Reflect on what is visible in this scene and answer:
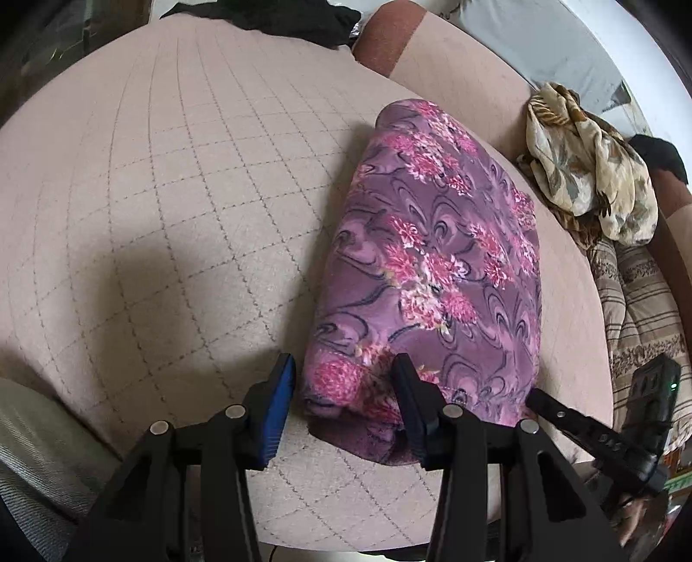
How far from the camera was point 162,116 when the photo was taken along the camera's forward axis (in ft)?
0.503

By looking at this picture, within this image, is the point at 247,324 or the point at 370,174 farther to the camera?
the point at 370,174

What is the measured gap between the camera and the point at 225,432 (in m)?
0.063

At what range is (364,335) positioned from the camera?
0.364 feet

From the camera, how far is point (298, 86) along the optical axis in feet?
0.806

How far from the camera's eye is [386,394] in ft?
0.347

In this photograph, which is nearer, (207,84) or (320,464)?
(320,464)

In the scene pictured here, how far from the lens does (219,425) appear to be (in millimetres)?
65

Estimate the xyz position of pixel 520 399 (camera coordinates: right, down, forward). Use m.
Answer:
(0.136, 0.085, 0.158)

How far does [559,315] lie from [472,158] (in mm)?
259

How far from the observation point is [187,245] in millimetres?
127

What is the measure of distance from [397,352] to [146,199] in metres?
0.169

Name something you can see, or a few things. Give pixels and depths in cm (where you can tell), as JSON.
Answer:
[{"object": "black garment", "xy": [281, 17]}, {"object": "crumpled beige flowered cloth", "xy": [588, 172]}, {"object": "quilted pink cushion", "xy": [172, 194], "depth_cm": 13.4}, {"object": "brown-and-pink bolster", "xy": [389, 39]}]

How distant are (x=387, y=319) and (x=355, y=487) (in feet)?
0.311

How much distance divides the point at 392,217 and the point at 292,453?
13.3 centimetres

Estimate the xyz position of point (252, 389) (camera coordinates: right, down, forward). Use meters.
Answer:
(-0.032, 0.036, 0.086)

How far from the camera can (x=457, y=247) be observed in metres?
0.154

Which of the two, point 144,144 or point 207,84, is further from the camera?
point 207,84
